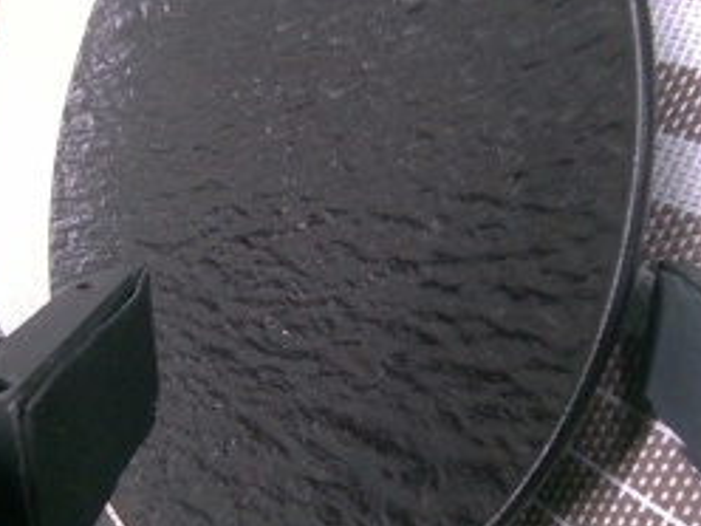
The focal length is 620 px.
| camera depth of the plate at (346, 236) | 14.4 cm |
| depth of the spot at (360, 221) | 14.2 cm |
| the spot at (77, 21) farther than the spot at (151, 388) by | 18.0 cm |
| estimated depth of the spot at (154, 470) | 18.0 cm |
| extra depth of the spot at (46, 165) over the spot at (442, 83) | 16.6 cm |
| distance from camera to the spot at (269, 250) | 16.3 cm |
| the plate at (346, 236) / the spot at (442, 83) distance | 4.1 cm |
